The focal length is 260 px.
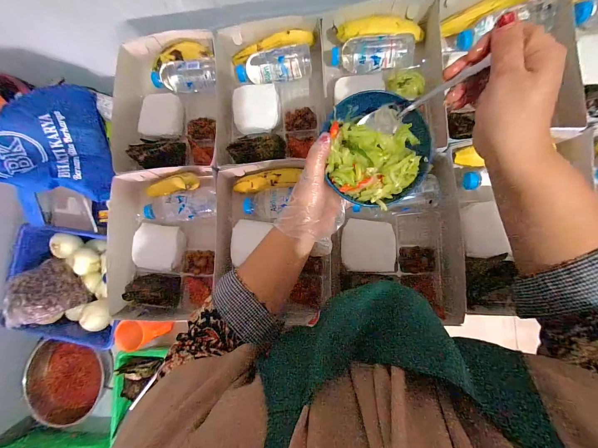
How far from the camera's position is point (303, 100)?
548 mm

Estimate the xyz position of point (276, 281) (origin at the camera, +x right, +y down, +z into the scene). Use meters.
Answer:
(-0.029, 0.073, 0.330)

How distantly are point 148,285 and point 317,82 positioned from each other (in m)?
0.522

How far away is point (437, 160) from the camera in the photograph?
443 millimetres

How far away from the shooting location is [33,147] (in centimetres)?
59.3

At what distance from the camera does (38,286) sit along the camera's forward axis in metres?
0.663

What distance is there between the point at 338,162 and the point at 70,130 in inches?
27.07

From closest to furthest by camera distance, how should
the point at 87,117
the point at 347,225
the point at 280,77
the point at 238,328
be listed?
the point at 238,328, the point at 347,225, the point at 280,77, the point at 87,117

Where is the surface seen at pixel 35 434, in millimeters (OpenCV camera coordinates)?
(-726, 582, 713)

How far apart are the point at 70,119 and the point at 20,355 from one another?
0.750 meters

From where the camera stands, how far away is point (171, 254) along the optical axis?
1.646ft

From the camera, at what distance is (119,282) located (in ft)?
1.582

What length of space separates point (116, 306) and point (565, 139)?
2.716 ft

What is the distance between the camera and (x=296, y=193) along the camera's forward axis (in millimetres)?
317

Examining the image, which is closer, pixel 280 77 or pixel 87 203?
pixel 280 77

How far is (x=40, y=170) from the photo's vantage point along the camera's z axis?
61.2cm

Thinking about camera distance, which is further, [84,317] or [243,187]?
[84,317]

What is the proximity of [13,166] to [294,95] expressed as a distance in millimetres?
642

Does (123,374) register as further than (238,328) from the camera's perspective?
Yes

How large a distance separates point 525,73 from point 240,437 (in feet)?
1.157

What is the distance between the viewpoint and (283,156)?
19.10 inches

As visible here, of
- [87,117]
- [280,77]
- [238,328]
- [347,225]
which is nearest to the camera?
[238,328]

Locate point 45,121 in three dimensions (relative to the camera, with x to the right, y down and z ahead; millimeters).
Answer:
(-578, -235, 590)
